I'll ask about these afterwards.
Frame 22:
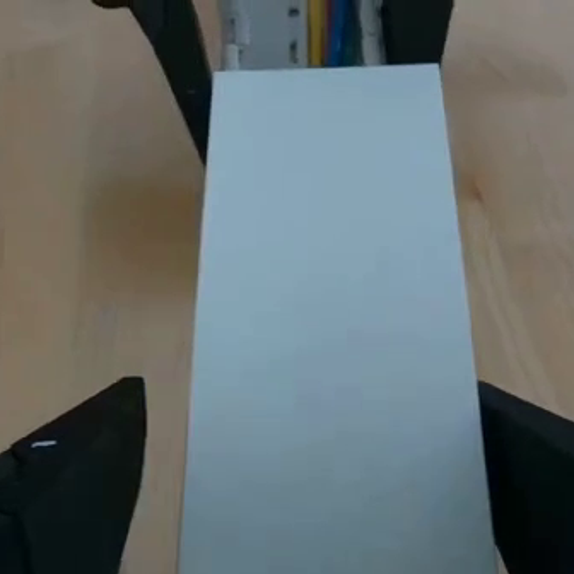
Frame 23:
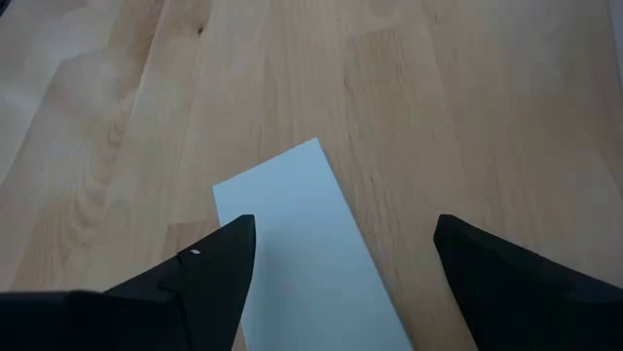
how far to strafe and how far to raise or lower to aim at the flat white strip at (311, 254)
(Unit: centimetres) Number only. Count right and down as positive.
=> -1.2, +1.2
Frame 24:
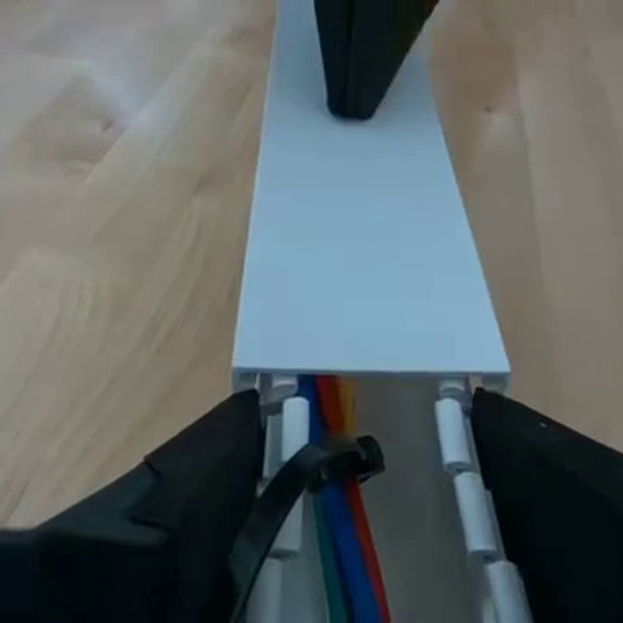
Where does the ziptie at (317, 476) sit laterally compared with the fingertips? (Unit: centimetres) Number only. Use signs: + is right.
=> -1.1
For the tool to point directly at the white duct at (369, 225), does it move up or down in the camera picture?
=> up
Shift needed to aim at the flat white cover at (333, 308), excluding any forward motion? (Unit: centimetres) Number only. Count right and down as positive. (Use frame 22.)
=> +0.4, -2.3
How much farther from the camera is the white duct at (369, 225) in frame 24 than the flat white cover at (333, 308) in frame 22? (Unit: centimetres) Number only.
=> 3.5
